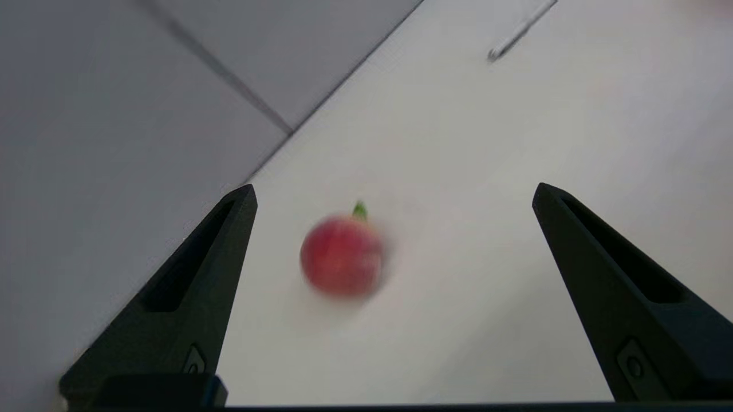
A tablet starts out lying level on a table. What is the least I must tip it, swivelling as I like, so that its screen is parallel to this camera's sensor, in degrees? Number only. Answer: 21
